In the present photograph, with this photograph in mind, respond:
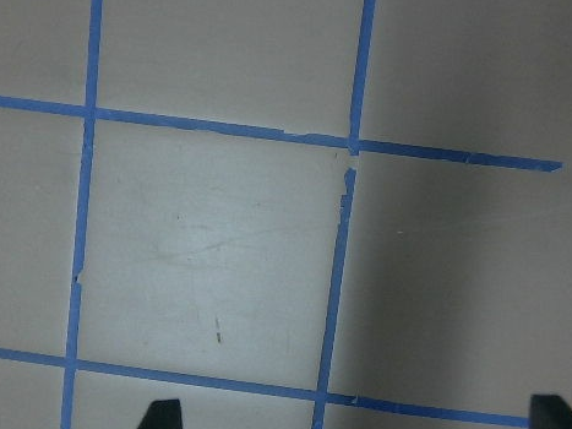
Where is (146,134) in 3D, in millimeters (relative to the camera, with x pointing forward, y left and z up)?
(515, 125, 72)

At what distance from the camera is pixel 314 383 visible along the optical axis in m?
0.535

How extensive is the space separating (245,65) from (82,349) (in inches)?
12.07

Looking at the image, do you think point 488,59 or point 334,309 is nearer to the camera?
point 488,59

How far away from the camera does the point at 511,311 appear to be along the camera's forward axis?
20.13 inches

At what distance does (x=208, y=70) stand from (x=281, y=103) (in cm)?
7.0

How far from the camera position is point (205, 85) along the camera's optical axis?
50.4cm

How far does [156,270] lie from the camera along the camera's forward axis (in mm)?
532

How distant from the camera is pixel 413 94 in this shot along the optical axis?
19.36 inches

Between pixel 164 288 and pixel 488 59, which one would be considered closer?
pixel 488 59

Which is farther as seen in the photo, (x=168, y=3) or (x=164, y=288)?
(x=164, y=288)

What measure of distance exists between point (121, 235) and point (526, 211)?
1.202 ft

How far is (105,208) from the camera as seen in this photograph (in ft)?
1.729

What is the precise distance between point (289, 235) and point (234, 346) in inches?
4.61

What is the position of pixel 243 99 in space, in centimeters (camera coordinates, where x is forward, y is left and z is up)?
(50.4, 3.8, 10.2)

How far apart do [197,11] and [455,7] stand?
0.222 metres

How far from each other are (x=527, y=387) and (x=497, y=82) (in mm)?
280

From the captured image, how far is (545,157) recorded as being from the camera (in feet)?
1.608

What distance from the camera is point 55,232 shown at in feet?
1.751

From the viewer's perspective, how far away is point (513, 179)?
49.5 centimetres

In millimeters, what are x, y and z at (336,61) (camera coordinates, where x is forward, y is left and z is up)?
(493, -44, 133)
